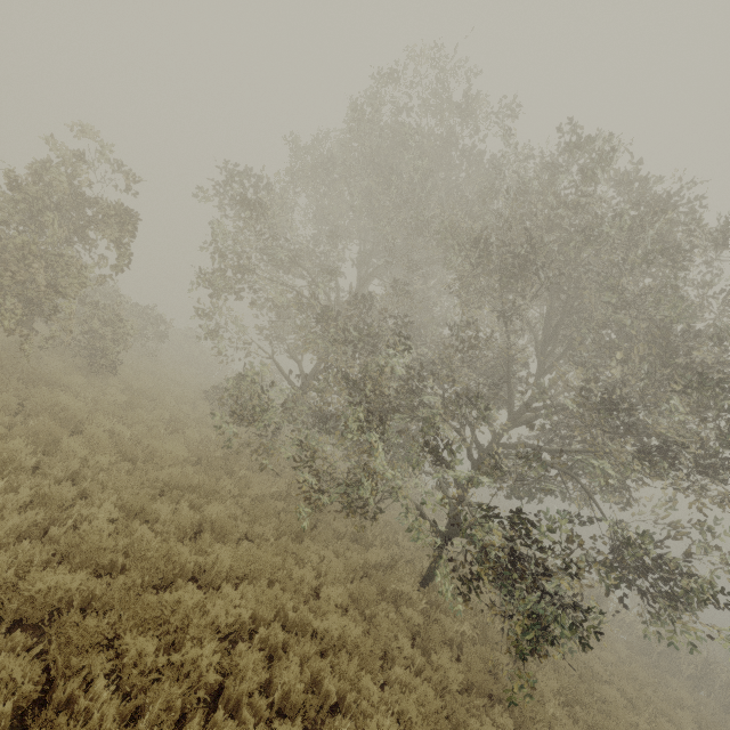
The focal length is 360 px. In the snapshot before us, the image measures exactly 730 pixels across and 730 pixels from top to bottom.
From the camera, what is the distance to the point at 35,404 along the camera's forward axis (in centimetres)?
839

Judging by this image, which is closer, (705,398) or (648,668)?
(705,398)

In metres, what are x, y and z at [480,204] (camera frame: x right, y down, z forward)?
(3.51, -4.86, 11.08)

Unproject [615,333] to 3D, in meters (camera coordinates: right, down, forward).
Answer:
(6.40, -0.80, 9.33)

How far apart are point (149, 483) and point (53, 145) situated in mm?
8551

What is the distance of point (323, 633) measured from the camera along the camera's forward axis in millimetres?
6301

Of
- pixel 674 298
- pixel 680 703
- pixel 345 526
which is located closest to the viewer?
pixel 674 298

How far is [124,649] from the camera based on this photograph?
13.5 feet

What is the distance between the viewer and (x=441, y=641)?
8289 mm

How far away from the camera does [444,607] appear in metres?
9.51

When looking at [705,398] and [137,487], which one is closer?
[705,398]

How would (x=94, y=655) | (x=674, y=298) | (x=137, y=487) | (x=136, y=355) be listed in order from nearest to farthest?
(x=94, y=655), (x=674, y=298), (x=137, y=487), (x=136, y=355)

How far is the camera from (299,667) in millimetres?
5242

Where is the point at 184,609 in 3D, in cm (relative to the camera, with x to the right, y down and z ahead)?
(-250, 339, 505)

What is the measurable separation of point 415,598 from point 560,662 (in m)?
5.12

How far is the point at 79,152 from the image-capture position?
9.80m

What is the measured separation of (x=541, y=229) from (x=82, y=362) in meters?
15.8

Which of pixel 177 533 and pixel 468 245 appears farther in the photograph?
pixel 468 245

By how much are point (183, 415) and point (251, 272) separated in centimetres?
570

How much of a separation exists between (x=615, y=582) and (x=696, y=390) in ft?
13.5

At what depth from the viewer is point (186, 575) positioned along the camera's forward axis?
239 inches

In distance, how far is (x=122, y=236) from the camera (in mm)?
10055

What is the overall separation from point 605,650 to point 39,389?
19783 millimetres
